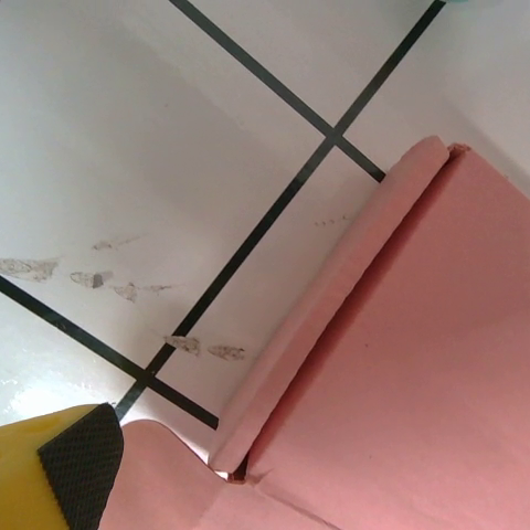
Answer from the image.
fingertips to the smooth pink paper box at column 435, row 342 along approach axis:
3.3cm
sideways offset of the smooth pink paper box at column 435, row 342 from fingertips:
right by 3.0cm
